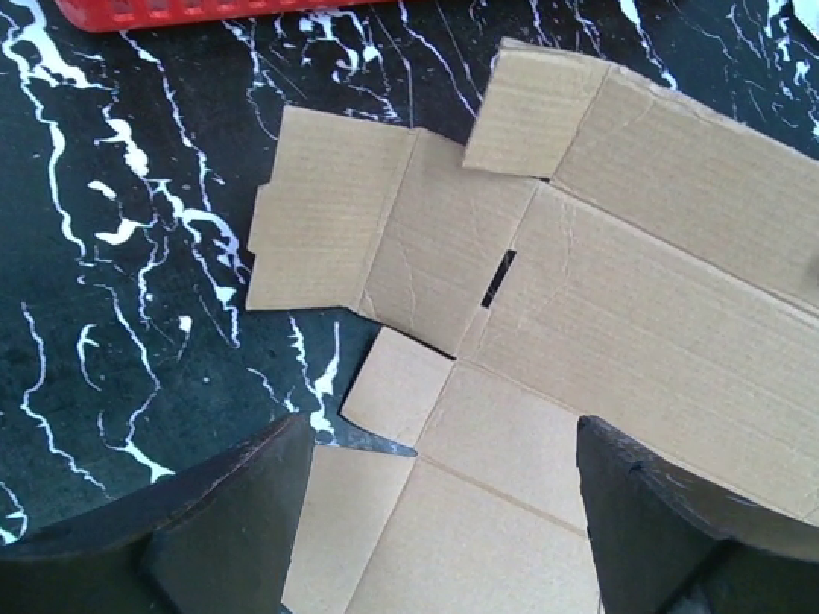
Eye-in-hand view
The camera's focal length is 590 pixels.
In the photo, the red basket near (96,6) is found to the left of the gripper.
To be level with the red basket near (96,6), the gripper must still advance 17.8 centimeters.
